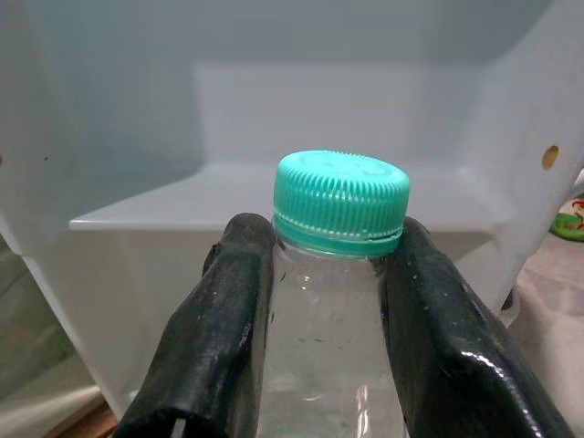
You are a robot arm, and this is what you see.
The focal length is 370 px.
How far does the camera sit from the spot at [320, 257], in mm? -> 79 millimetres.
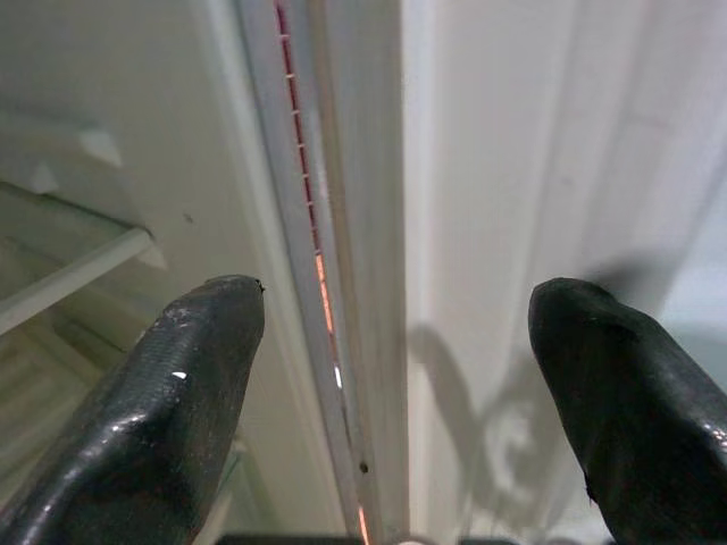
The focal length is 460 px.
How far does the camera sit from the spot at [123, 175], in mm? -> 222 millimetres.
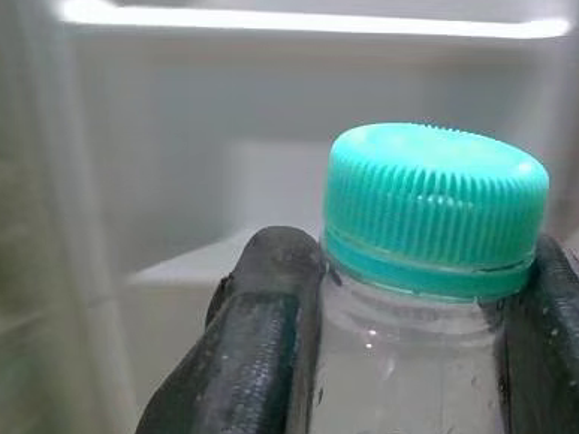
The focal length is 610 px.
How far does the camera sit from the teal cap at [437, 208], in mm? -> 71 millimetres.
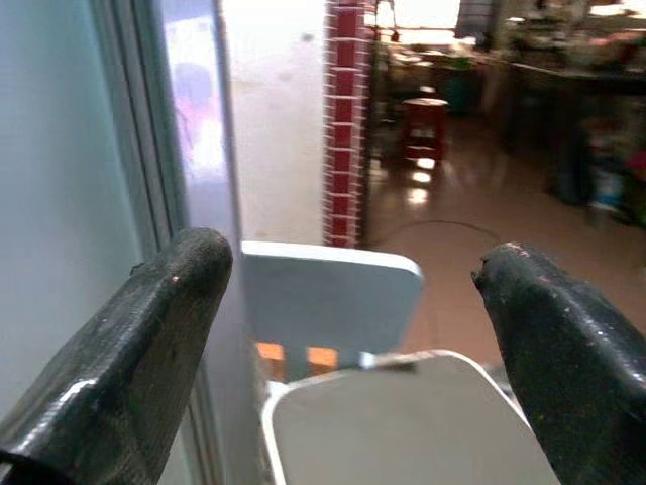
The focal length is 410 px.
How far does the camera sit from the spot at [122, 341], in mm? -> 60 millimetres.
